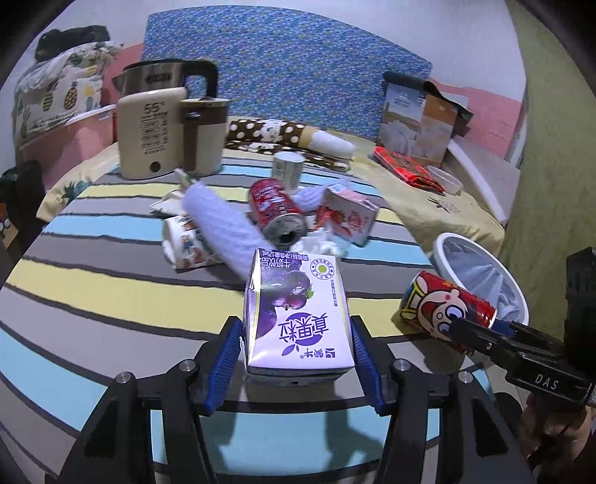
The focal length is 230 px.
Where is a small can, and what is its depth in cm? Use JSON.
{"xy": [288, 164], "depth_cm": 31.6}
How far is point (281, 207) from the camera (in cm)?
22.3
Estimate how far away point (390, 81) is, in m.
1.033
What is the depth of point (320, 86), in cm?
113.4
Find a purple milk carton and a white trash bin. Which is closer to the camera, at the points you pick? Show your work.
Purple milk carton: at (297, 318), depth ~ 10.6 cm
White trash bin: at (462, 263), depth ~ 39.8 cm
Comparison: 10.6 < 39.8
Closer: purple milk carton
